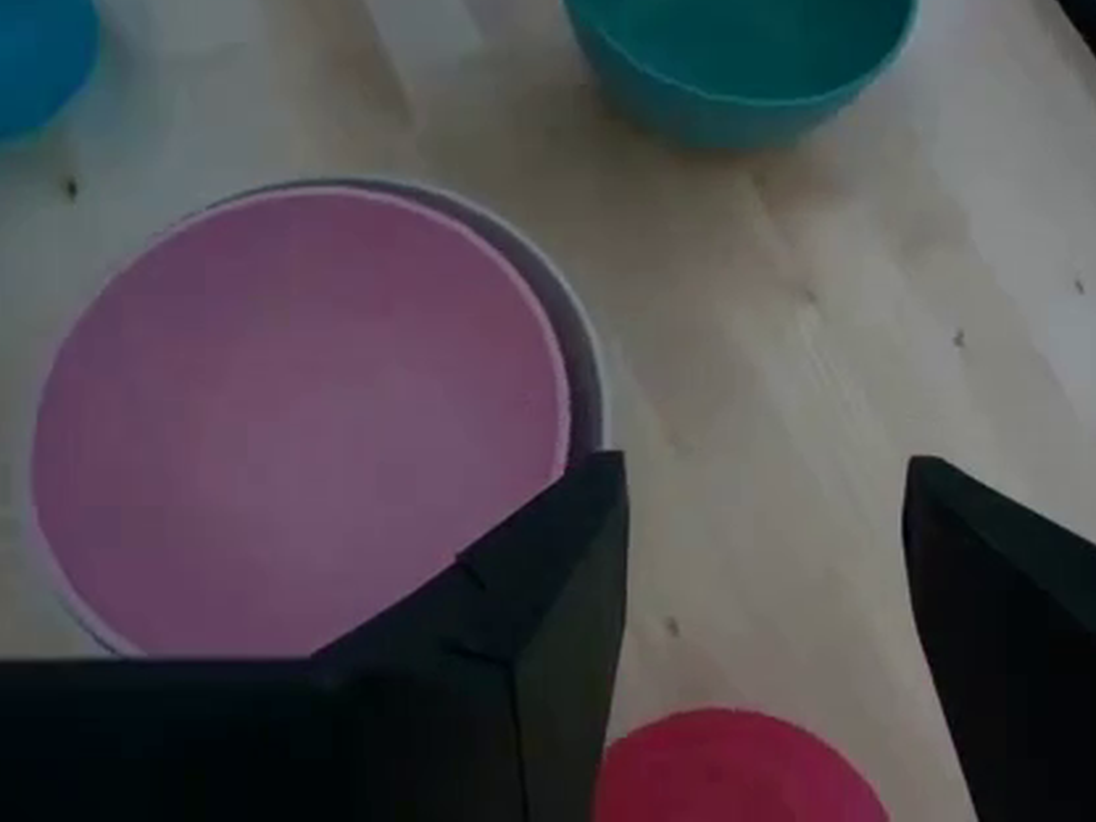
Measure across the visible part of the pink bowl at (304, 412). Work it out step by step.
Real size ~ 14.4 cm
Edge pixels: (54, 556), (518, 274)
Size in the image = sqrt((518 - 54)**2 + (556 - 274)**2) = 543 px
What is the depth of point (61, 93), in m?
0.345
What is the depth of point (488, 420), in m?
0.271
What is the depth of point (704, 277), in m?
0.371
